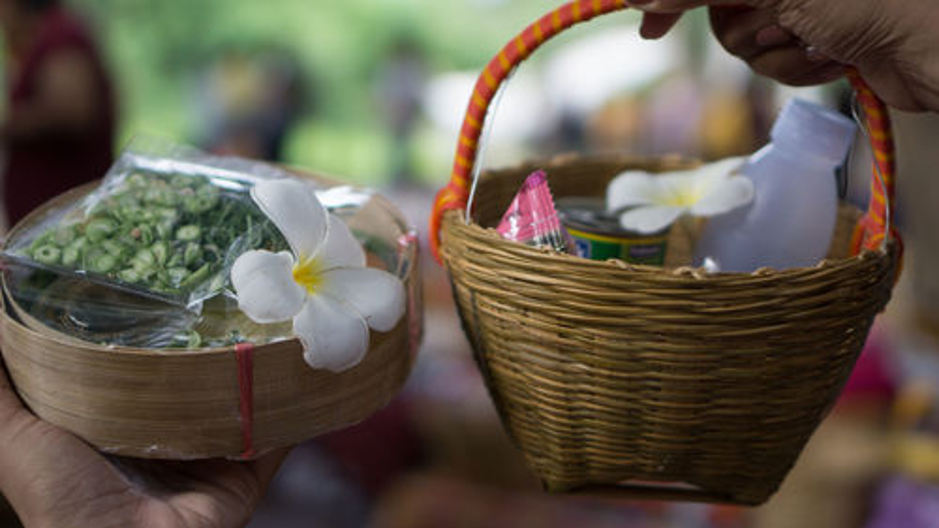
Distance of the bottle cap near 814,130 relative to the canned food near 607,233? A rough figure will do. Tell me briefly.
About 11 cm.

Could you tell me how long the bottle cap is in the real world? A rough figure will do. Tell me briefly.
Somewhere around 4 cm.

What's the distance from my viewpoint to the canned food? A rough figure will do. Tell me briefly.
Around 59 cm.

